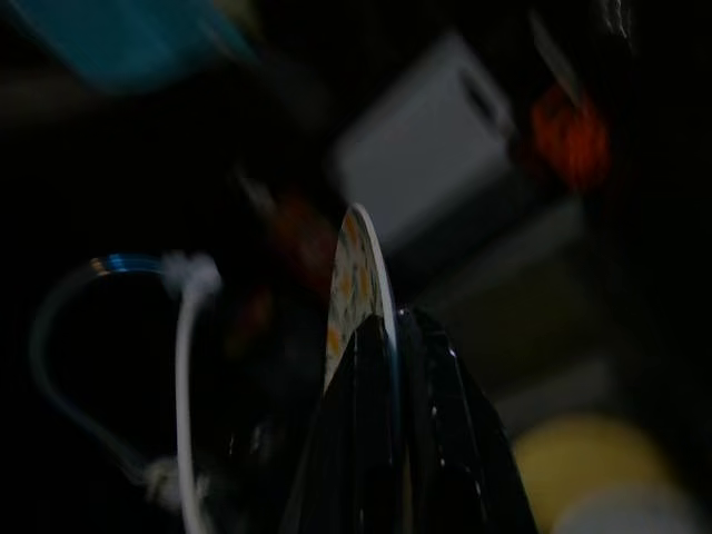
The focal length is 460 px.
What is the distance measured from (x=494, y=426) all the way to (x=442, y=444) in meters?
0.011

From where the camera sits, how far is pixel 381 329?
9.9 cm

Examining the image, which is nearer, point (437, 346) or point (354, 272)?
point (437, 346)

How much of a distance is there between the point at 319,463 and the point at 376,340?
0.030m

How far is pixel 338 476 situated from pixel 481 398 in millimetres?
28

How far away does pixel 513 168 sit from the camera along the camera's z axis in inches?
22.86

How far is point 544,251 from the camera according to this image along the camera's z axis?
1.815 ft

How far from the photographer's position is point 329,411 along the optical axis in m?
0.079

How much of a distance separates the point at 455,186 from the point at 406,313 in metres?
0.528

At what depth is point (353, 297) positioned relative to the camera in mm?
194

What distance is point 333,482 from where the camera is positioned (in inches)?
2.65

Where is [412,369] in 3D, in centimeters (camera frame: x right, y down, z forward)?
(1.0, 2.0, 8.7)

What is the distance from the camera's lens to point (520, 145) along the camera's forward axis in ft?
1.894

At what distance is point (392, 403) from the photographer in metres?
0.079

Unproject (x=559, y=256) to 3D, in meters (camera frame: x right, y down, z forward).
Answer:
(0.236, -0.011, 0.545)

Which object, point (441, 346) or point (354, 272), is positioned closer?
point (441, 346)

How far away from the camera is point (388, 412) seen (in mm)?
77

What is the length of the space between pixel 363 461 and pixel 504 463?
22mm

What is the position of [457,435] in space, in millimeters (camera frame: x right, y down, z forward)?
(15, 26, 71)
